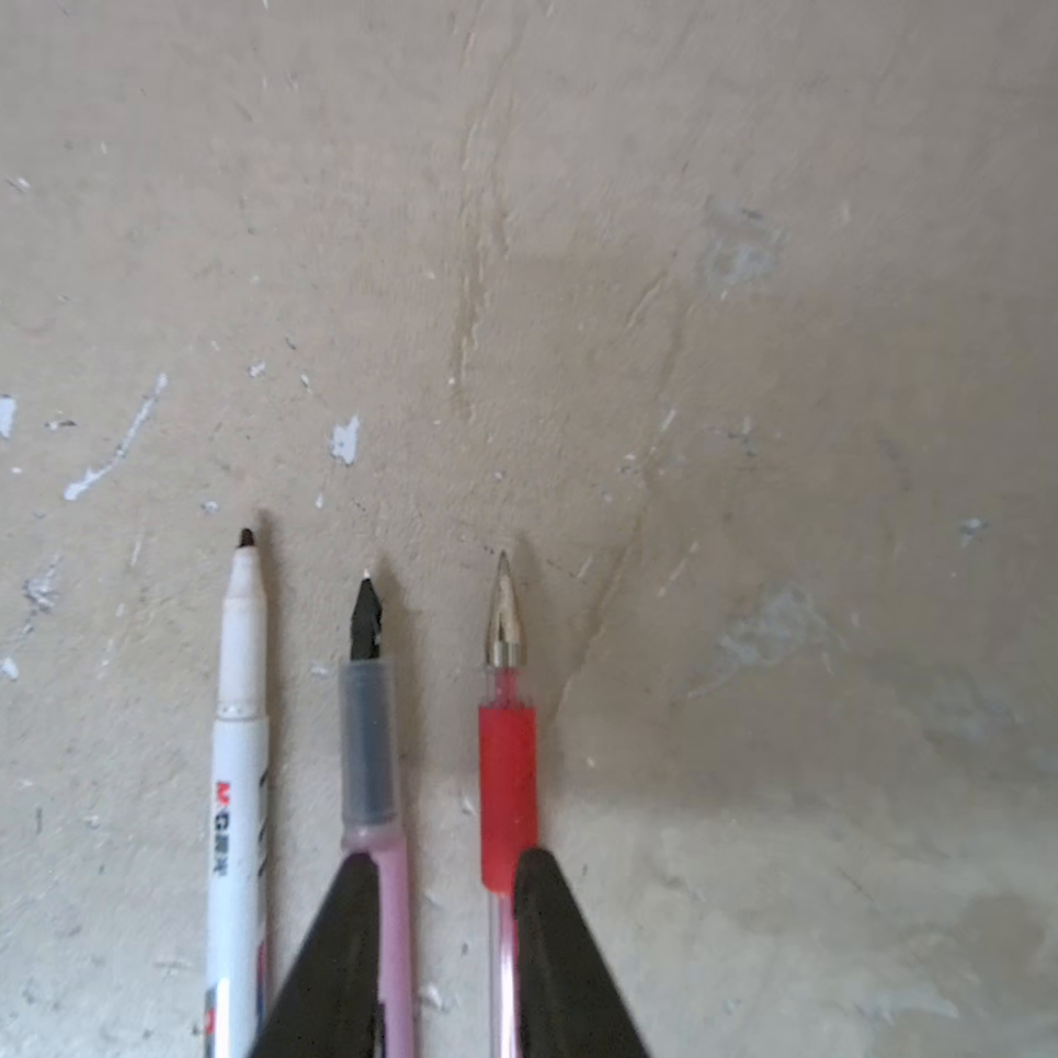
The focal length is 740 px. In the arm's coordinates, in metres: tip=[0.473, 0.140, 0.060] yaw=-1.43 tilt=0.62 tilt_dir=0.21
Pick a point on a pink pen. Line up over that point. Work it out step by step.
Pink pen: at (372, 744)
Going straight down, the gripper lands at: (452, 809)
Gap right in the image ≈ -0.014 m
Gap up in the image ≈ 0.012 m
Image right, in the arm's axes = (cos(yaw), sin(yaw)) = (cos(-1.43), sin(-1.43)) = (0.140, -0.990)
Image up, in the arm's axes = (-sin(yaw), cos(yaw)) = (0.990, 0.140)
Move = gap right · image right + gap up · image up = -0.014 · (0.140, -0.990) + 0.012 · (0.990, 0.140) = (0.010, 0.016) m
New position = tip + move = (0.473, 0.140) + (0.010, 0.016) = (0.483, 0.156) m
Length of the move = √(0.010² + 0.016²) = 0.019 m
Lined up before the move (within 0.02 m)? 0.019 < 0.02, so yes
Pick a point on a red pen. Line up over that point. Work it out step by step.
Red pen: at (509, 755)
Going straight down, the gripper lands at: (452, 809)
Gap right in the image ≈ 0.010 m
Gap up in the image ≈ 0.011 m
Image right, in the arm's axes = (cos(yaw), sin(yaw)) = (cos(-1.43), sin(-1.43)) = (0.140, -0.990)
Image up, in the arm's axes = (-sin(yaw), cos(yaw)) = (0.990, 0.140)
Move = gap right · image right + gap up · image up = 0.010 · (0.140, -0.990) + 0.011 · (0.990, 0.140) = (0.012, -0.008) m
New position = tip + move = (0.473, 0.140) + (0.012, -0.008) = (0.485, 0.132) m
Length of the move = √(0.012² + (-0.008)²) = 0.014 m
Lined up before the move (within 0.02 m)? 0.014 < 0.02, so yes
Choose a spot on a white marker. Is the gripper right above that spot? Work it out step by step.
White marker: at (239, 735)
Going straight down, the gripper lands at: (452, 809)
Gap right in the image ≈ -0.038 m
Gap up in the image ≈ 0.014 m
Image right, in the arm's axes = (cos(yaw), sin(yaw)) = (cos(-1.43), sin(-1.43)) = (0.140, -0.990)
Image up, in the arm's axes = (-sin(yaw), cos(yaw)) = (0.990, 0.140)
Move = gap right · image right + gap up · image up = -0.038 · (0.140, -0.990) + 0.014 · (0.990, 0.140) = (0.009, 0.040) m
New position = tip + move = (0.473, 0.140) + (0.009, 0.040) = (0.482, 0.180) m
Length of the move = √(0.009² + 0.040²) = 0.041 m
Lined up (within 0.02 m)? 0.041 ≥ 0.02, so no
